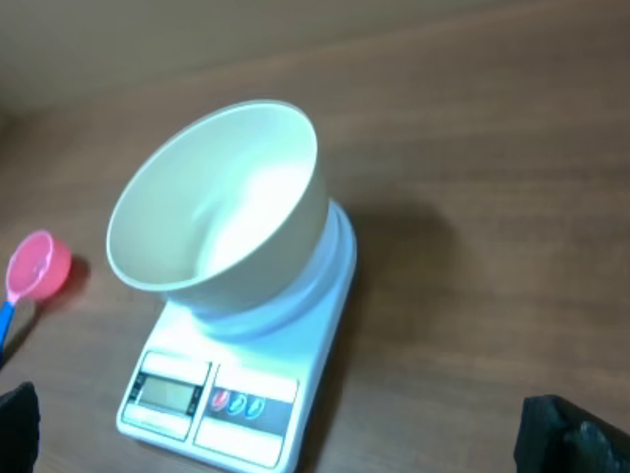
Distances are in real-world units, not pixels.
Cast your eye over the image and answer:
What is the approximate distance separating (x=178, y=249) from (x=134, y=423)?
13.4 cm

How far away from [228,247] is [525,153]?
0.776 ft

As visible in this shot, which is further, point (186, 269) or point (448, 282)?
point (186, 269)

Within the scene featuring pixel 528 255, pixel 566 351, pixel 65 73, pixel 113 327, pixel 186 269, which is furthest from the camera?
pixel 65 73

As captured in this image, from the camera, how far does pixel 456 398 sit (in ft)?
0.98

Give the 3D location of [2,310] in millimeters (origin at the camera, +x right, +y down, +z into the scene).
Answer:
(-326, 77, 511)

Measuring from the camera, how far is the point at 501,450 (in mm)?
275

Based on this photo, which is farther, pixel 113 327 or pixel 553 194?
pixel 113 327

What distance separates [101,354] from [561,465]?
0.43 meters

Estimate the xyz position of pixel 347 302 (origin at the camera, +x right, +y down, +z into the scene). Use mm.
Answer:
(23, 48, 372)

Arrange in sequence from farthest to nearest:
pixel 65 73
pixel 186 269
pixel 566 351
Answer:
pixel 65 73 > pixel 186 269 > pixel 566 351

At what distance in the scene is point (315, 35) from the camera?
616 mm

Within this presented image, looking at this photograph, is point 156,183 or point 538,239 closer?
point 538,239

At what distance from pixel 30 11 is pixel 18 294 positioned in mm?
464

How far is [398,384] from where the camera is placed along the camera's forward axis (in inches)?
12.57

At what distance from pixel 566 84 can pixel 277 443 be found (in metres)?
0.35

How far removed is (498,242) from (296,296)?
0.464 ft

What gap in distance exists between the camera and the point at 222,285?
0.30 m

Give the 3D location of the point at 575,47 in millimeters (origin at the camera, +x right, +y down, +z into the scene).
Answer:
(217, -157, 433)

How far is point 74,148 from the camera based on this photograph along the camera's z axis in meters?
0.74

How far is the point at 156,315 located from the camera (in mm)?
448

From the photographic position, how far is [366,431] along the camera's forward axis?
310mm

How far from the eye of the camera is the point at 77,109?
837 mm
